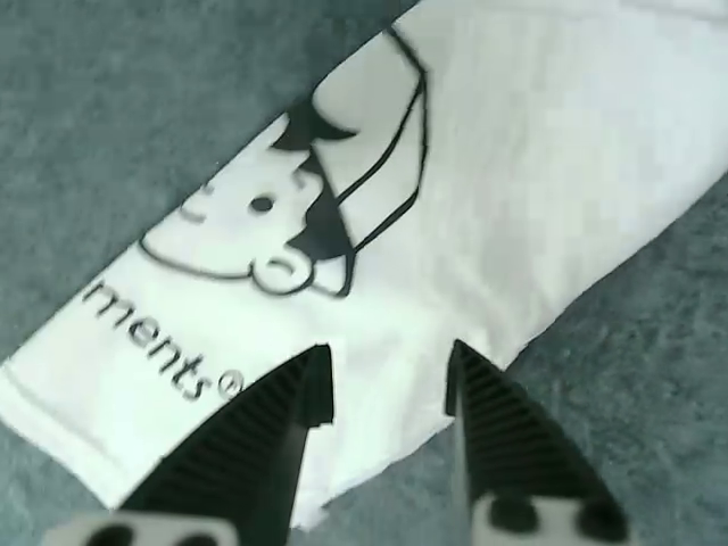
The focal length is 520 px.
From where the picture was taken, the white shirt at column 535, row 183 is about 0.19 m away.
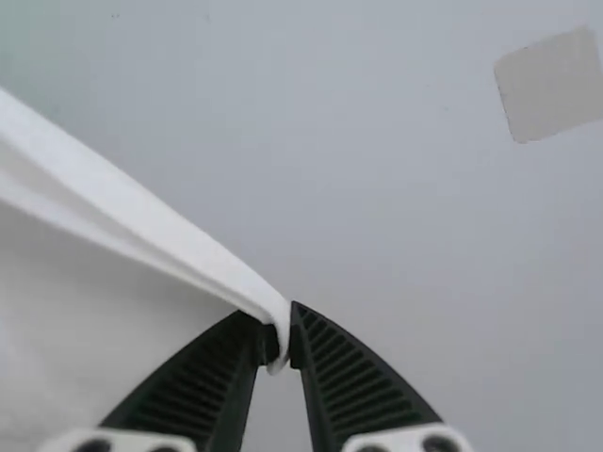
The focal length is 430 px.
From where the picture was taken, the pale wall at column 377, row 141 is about 0.32 m away.
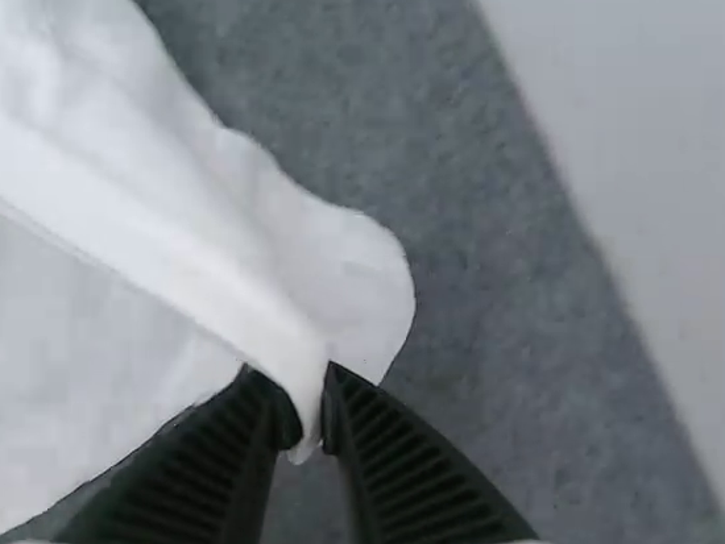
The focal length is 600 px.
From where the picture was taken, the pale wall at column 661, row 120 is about 0.32 m away.
